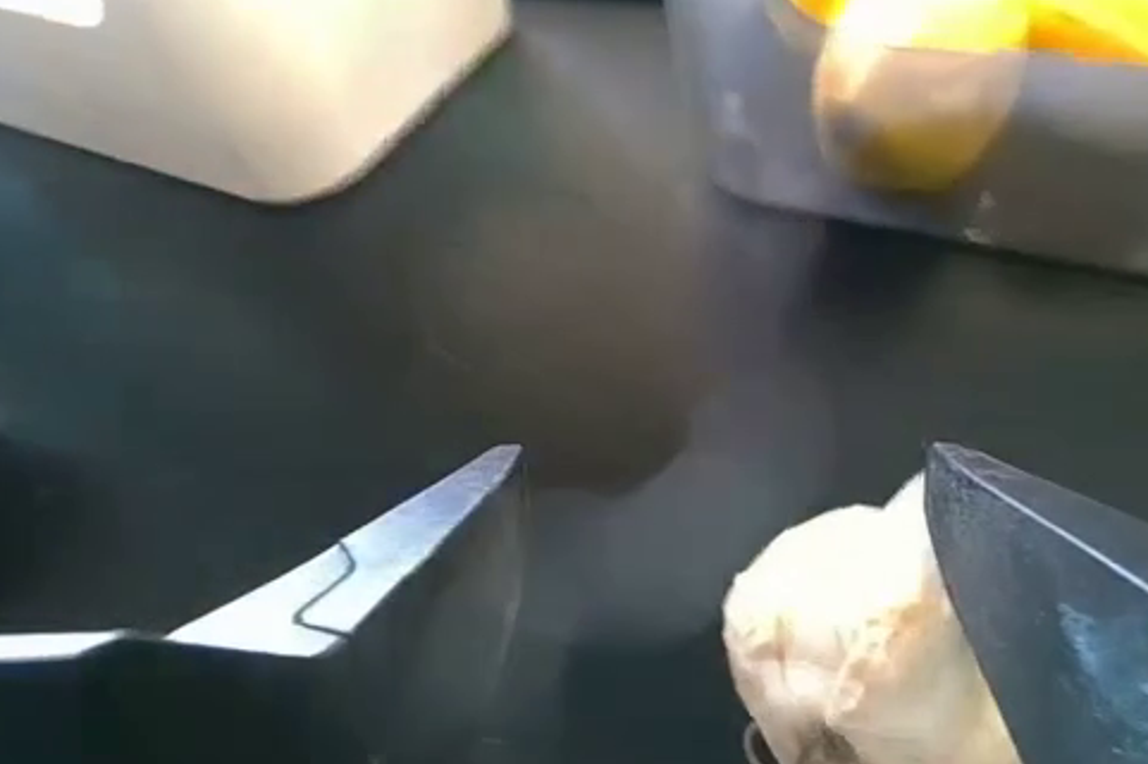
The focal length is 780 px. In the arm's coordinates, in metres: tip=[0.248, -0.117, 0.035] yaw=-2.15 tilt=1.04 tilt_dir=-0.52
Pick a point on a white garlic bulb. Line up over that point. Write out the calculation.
White garlic bulb: at (848, 629)
Where the gripper would land: (750, 614)
Error right in the picture ≈ 0.013 m
Error up in the picture ≈ -0.016 m
Picture right, in the arm's axes = (cos(yaw), sin(yaw)) = (cos(-2.15), sin(-2.15)) = (-0.547, -0.837)
Picture up, in the arm's axes = (-sin(yaw), cos(yaw)) = (0.837, -0.547)
Move = error right × picture right + error up × picture up = 0.013 × (-0.547, -0.837) + (-0.016) × (0.837, -0.547) = (-0.021, -0.002) m
Target = tip + move = (0.248, -0.117) + (-0.021, -0.002) = (0.227, -0.119) m
Length of the move = √((-0.021)² + (-0.002)²) = 0.021 m
Lined up already (within 0.02 m)? 0.021 ≥ 0.02, so no
